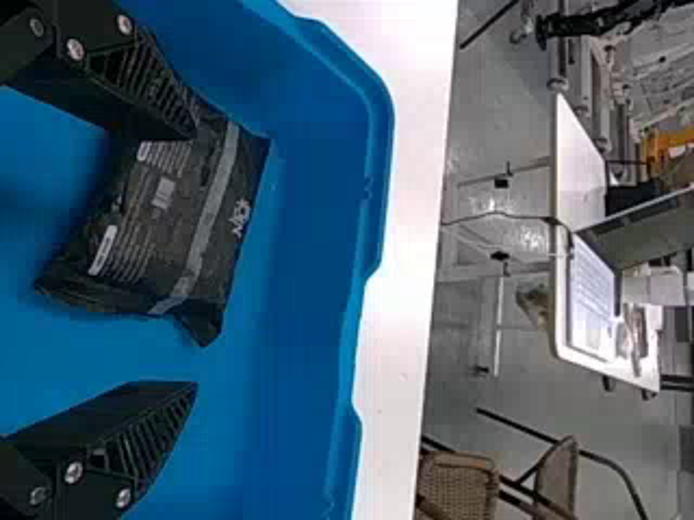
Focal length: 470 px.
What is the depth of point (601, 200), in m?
1.289
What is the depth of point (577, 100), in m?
3.590
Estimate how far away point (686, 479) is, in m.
7.656
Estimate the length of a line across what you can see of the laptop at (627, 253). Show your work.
Real size ≈ 33.9 cm
Edge pixels: (569, 324), (680, 191)
Size in pixels = √((680 - 569)² + (324 - 191)²) = 173 px
